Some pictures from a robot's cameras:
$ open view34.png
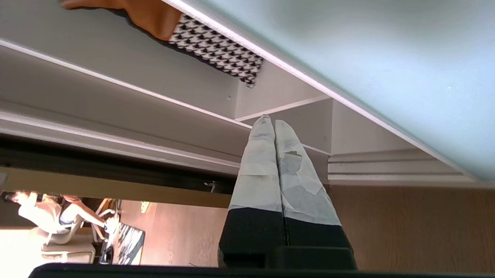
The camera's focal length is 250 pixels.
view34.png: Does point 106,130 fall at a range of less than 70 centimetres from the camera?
Yes
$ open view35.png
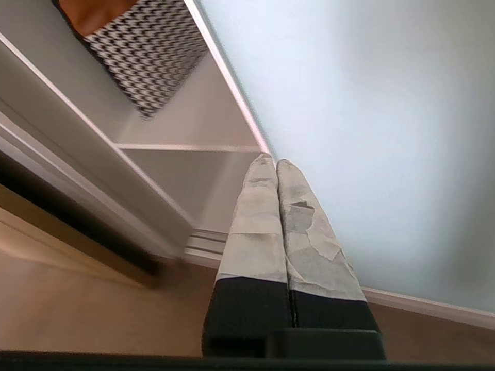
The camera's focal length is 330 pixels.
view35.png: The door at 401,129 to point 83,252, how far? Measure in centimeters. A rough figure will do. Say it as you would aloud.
Eighty-four centimetres
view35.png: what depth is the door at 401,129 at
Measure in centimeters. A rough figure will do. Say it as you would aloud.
Thirty-seven centimetres
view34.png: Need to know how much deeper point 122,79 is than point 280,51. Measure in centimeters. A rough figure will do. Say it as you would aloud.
Twenty-eight centimetres
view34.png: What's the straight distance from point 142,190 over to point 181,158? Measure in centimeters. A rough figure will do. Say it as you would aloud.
Thirteen centimetres
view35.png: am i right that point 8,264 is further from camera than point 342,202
Yes
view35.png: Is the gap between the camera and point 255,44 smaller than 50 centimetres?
Yes
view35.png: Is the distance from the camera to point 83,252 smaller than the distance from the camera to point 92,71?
No
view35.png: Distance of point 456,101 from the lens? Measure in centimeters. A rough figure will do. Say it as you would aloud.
Thirty-two centimetres
